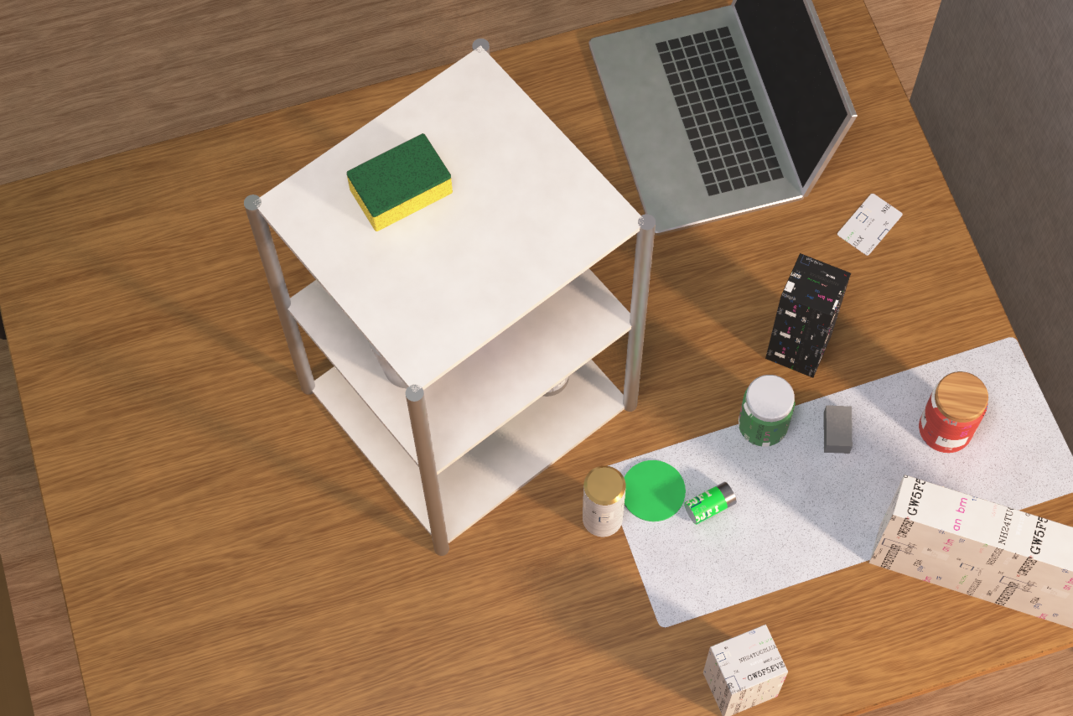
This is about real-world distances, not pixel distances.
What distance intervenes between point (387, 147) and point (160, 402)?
642 mm

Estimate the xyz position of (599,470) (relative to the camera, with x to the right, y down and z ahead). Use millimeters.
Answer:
(80, 142, 2436)

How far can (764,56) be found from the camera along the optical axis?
2.779 meters

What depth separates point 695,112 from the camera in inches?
109.64

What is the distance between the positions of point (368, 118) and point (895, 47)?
1316 mm

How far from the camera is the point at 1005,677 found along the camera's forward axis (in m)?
3.203

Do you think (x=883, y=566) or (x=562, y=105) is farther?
(x=562, y=105)

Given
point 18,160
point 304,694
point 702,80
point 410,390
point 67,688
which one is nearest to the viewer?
point 410,390

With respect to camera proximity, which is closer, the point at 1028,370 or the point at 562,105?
the point at 1028,370

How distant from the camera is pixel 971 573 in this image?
95.73 inches

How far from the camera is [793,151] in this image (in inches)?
107.69

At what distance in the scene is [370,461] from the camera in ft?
8.458

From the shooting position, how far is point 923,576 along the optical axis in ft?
8.200

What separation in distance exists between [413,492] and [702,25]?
0.833 m

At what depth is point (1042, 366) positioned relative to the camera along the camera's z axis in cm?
316.1

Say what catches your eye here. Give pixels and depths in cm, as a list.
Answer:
- sponge (400, 182): 210.7 cm
- coaster (654, 490): 256.3 cm

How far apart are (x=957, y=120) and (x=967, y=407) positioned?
88.4 cm

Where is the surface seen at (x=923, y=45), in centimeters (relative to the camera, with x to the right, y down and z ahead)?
(74.1, -59.8, 369.8)
